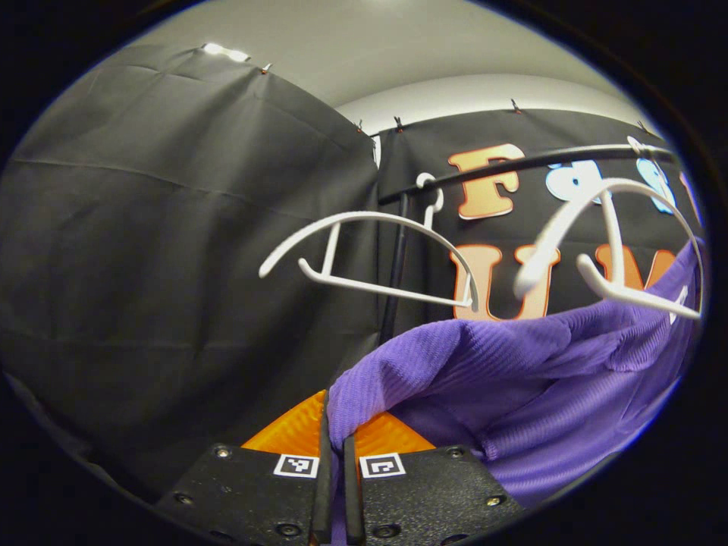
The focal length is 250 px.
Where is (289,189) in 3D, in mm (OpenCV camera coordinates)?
(-223, -292, 673)

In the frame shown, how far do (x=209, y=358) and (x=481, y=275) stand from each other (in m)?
0.85

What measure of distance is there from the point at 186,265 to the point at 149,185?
0.741 ft

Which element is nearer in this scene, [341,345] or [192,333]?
[192,333]

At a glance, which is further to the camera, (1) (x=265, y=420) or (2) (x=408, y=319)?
(2) (x=408, y=319)

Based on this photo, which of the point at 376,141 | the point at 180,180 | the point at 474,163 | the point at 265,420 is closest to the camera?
the point at 180,180

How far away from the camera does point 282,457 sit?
0.06 metres

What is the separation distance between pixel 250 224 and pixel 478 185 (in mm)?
779

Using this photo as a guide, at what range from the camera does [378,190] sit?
1.15 meters

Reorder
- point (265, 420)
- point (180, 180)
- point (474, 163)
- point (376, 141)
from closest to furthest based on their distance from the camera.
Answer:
point (180, 180), point (265, 420), point (474, 163), point (376, 141)

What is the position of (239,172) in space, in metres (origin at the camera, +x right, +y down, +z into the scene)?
(-0.321, -0.305, 0.527)

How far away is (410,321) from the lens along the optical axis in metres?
0.96

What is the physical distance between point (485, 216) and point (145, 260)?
98.1cm

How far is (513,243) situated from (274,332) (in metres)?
0.80

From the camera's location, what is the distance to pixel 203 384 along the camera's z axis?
16.35 inches

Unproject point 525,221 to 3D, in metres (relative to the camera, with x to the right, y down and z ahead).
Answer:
(0.540, -0.195, 0.657)

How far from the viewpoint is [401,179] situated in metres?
1.06

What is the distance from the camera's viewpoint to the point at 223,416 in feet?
1.44

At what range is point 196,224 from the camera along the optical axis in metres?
0.44

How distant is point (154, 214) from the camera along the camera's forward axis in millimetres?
346

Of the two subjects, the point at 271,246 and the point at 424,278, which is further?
the point at 424,278

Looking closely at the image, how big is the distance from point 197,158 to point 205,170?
42 millimetres

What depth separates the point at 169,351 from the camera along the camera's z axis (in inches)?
14.25
